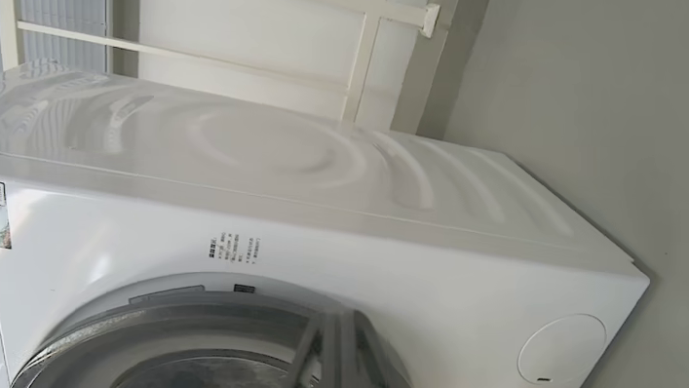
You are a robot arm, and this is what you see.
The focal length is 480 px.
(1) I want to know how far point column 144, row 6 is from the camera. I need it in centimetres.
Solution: 107.0 cm
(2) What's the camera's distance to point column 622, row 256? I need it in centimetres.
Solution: 53.2 cm
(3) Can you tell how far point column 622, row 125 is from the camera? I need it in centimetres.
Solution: 63.7 cm
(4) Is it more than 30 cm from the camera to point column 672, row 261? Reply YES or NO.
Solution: YES
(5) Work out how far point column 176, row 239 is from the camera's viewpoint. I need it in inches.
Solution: 15.4 in
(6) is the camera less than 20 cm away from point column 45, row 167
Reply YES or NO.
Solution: NO
